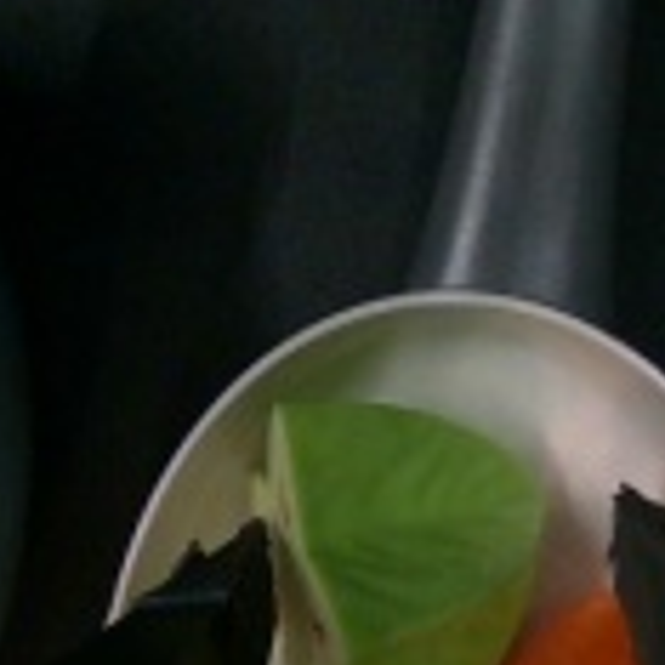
the spot at x=36, y=275 vs the spot at x=8, y=389 depth delta = 41 millimeters
true distance the spot at x=565, y=8 to the white long-handled dish at x=537, y=122 = 14 millimeters
the white long-handled dish at x=537, y=122 z distance from camera = 148 millimeters
Euclidean distance the spot at x=542, y=269 to the spot at x=338, y=287 = 36 millimeters
the spot at x=167, y=201 z-depth = 166 millimeters
